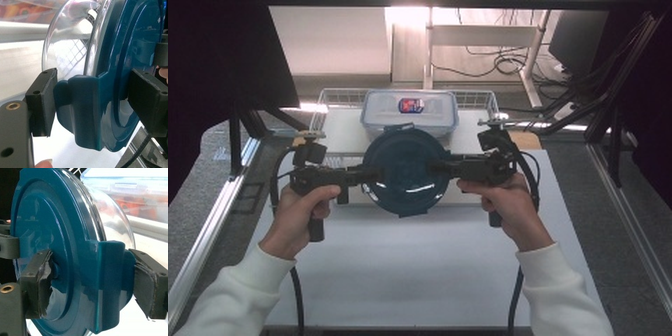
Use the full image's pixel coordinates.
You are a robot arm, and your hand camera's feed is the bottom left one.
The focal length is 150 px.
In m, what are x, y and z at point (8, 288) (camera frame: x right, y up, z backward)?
(-0.033, -0.016, -0.065)

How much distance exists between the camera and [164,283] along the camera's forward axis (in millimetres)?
71

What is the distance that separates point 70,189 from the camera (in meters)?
0.081

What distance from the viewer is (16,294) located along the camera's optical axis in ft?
0.194

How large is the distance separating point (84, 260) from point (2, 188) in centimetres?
117.8

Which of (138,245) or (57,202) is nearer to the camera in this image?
(57,202)

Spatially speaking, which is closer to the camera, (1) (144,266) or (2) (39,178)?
(1) (144,266)

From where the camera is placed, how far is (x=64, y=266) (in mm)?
91

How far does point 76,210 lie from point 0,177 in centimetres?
115.6

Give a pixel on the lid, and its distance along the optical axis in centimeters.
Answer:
(51, 220), 9.8 centimeters

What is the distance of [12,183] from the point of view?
1038mm

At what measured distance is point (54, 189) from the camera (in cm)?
9.1

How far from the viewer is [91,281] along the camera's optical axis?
0.247 feet

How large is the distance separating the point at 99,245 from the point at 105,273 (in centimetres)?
1.4

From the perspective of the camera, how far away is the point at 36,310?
6.5cm

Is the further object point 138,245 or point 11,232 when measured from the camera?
point 138,245

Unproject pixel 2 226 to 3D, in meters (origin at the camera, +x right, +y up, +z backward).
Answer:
(-0.118, 0.037, -0.215)

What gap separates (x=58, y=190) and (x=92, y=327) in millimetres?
78
